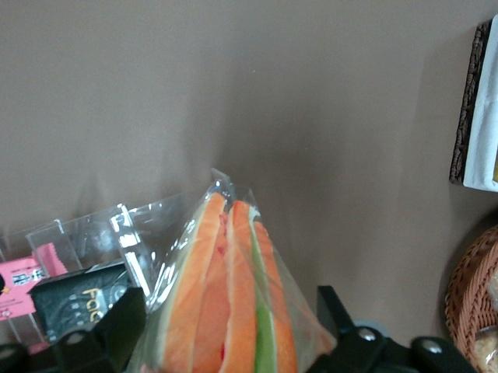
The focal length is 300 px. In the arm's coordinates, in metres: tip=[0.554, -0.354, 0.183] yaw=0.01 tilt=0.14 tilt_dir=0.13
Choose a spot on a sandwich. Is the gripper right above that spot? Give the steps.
Sandwich: pixel (234, 311)
Where the gripper would land: (233, 289)
Gap right in the image ≈ -0.001 m
Gap up in the image ≈ -0.002 m
Image right, in the arm's axes = (cos(yaw), sin(yaw)) = (cos(0.01), sin(0.01)) = (1.000, 0.010)
Image up, in the arm's axes = (-sin(yaw), cos(yaw)) = (-0.010, 1.000)
Move = gap right × image right + gap up × image up = -0.001 × (1.000, 0.010) + (-0.002) × (-0.010, 1.000) = (-0.001, -0.002) m
Goal = tip + move = (0.554, -0.354) + (-0.001, -0.002) = (0.553, -0.356) m
Length of the move = √((-0.001)² + (-0.002)²) = 0.002 m
Lined up (within 0.02 m)? 0.002 < 0.02, so yes
